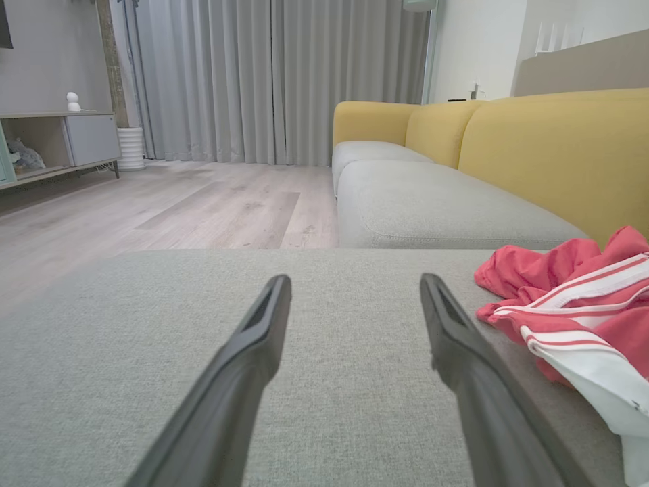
> what is distance of the garment at (610, 310) to the camera
[A] 39 cm
[B] 22 cm
[C] 12 cm
[D] 7 cm
[B]
> Which is the far one, point (103, 46) or point (322, 152)?
[A] point (103, 46)
[B] point (322, 152)
[B]
> How far away from the viewer does point (249, 51) sit?
[A] 97 cm
[B] 338 cm
[C] 223 cm
[D] 147 cm
[B]
